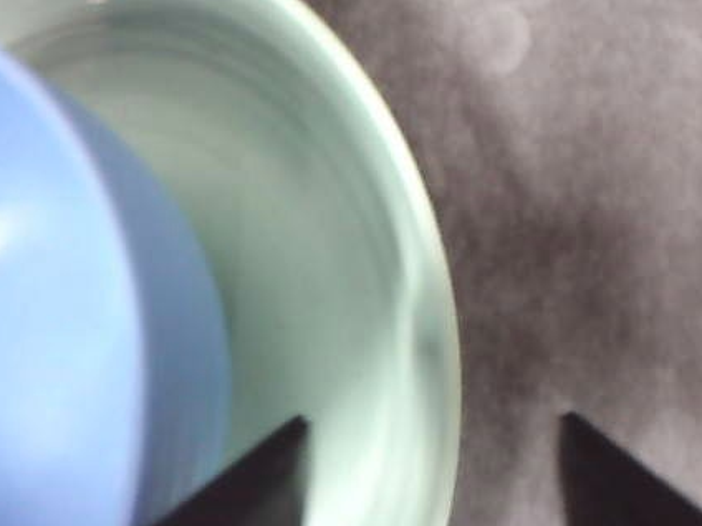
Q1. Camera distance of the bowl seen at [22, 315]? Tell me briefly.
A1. It's about 0.194 m away.

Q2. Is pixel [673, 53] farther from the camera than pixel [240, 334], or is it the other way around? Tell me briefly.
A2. The more distant is pixel [240, 334].

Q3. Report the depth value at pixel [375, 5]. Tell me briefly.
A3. I'd say 0.168 m.

